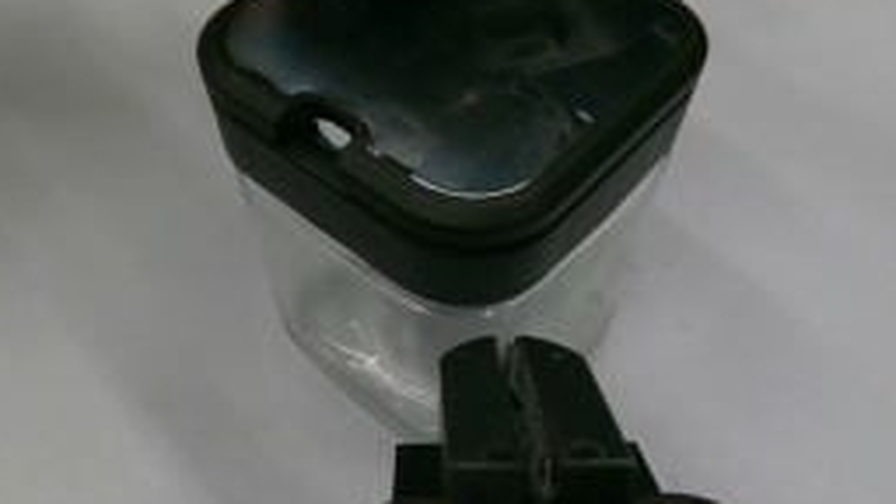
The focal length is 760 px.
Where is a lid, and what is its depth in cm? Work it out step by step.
Pixel: (453, 64)
Edge pixels: (211, 91), (691, 91)
Apparent size = 691 − 211 = 480 px
Real size ≈ 8.2 cm
Depth = focal length × real size ÷ apparent size = 760 × 8.2 ÷ 480 = 13.0 cm
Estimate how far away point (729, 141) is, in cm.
24.0
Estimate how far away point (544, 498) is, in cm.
7.5
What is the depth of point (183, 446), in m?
0.186
